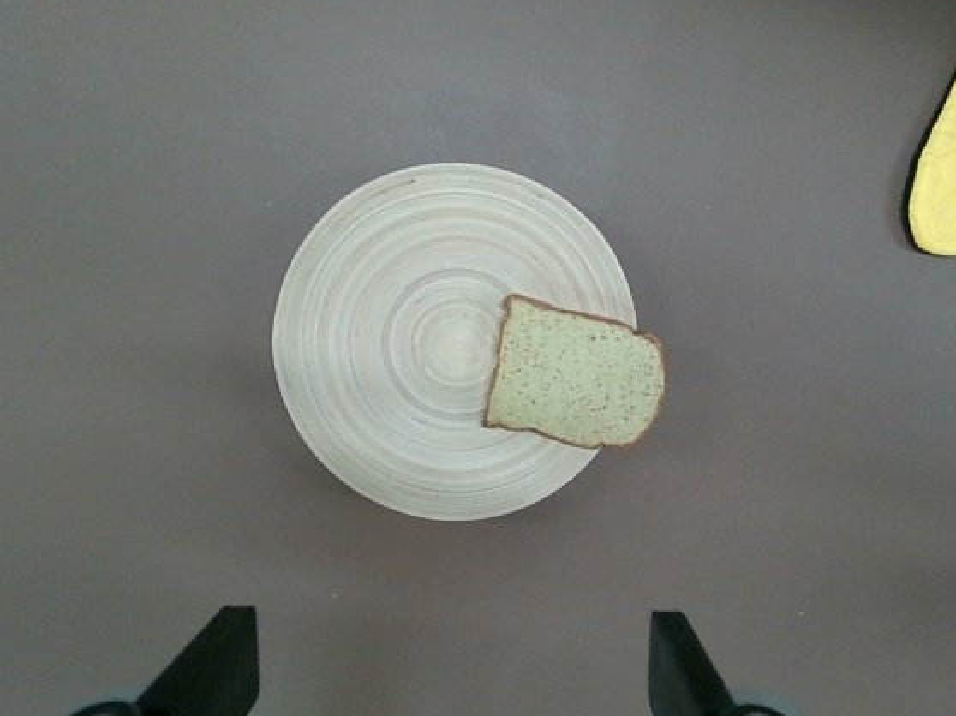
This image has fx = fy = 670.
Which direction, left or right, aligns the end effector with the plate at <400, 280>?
Aligning the TCP with the plate at <400, 280> requires a shift to the left.
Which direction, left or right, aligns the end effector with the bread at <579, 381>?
Aligning the TCP with the bread at <579, 381> requires a shift to the right.
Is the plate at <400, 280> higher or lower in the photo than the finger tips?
The plate at <400, 280> is higher in the photo.
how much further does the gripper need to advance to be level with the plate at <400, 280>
To be level with the plate at <400, 280>, the gripper must still advance 15.9 inches.
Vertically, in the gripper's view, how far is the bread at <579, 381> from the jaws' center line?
Aligning the fingers with the bread at <579, 381>, as seen in the wrist camera, takes a vertical move of 0.8 inches up.
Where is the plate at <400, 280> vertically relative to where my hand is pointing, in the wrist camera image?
In the eye-in-hand camera, the up/down gap between the gripper's aim and the plate at <400, 280> is 4.1 inches up.
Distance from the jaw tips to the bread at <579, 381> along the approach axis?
The forward offset of the bread at <579, 381> from the gripper's fingertips along the gripper's axis is 15.3 inches.
